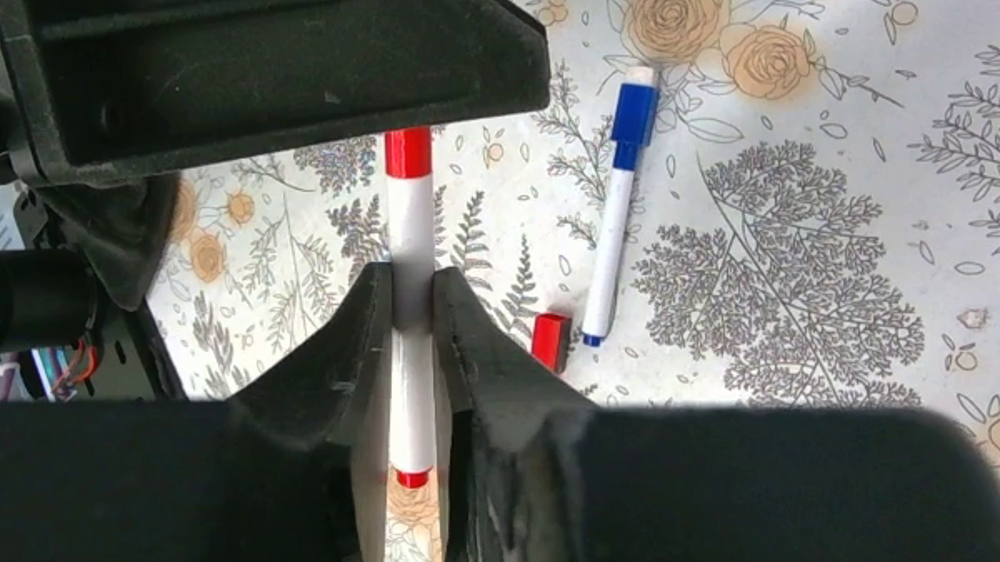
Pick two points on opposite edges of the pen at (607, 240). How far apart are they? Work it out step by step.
True size ≈ 11.1 cm
Edges: (586, 343), (644, 67)
Size in pixels = √((644 - 586)² + (343 - 67)²) = 282 px
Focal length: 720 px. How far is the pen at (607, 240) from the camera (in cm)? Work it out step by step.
Depth = focal length × true size / size in pixels = 720 × 11.1 / 282 = 28.3 cm
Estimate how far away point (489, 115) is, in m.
0.122
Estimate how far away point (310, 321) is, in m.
0.376
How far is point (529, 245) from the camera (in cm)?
31.2
